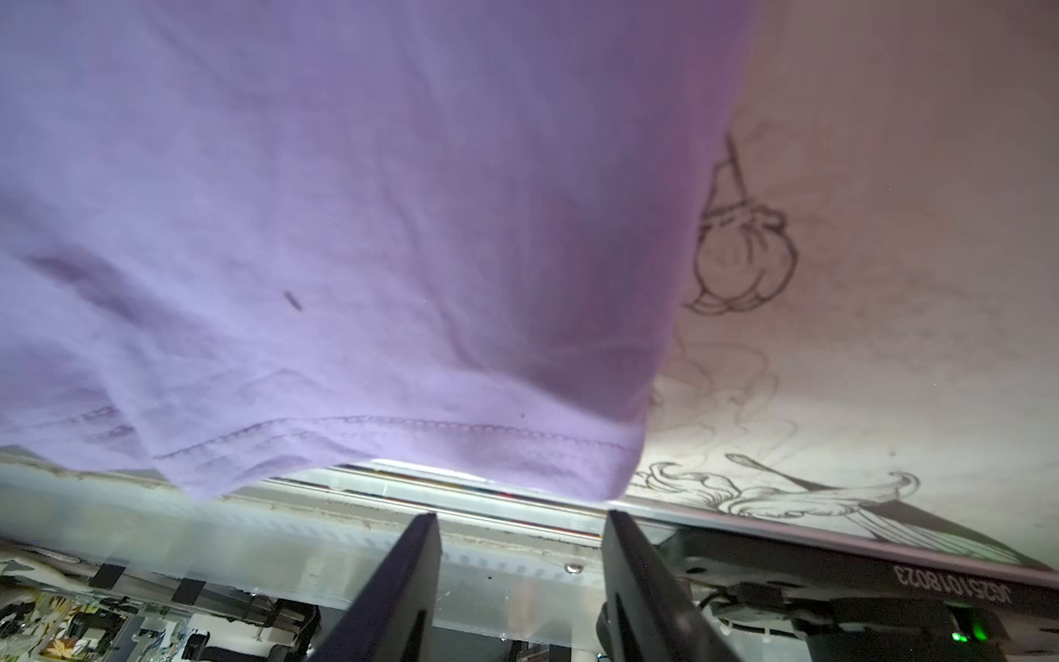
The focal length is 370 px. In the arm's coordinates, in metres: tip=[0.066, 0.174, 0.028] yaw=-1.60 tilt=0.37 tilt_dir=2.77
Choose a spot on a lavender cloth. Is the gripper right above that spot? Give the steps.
Lavender cloth: pixel (347, 226)
Spot straight below the gripper: (529, 486)
Offset right in the picture ≈ -0.028 m
Offset up in the picture ≈ 0.074 m
Picture right, in the arm's axes = (cos(yaw), sin(yaw)) = (cos(-1.60), sin(-1.60)) = (-0.029, -1.000)
Picture up, in the arm's axes = (-sin(yaw), cos(yaw)) = (1.000, -0.029)
Move = offset right · picture right + offset up · picture up = -0.028 · (-0.029, -1.000) + 0.074 · (1.000, -0.029) = (0.075, 0.026) m
Goal = tip + move = (0.066, 0.174) + (0.075, 0.026) = (0.141, 0.200) m
Distance to move = √(0.075² + 0.026²) = 0.079 m
Lined up (within 0.02 m)? 0.079 ≥ 0.02, so no
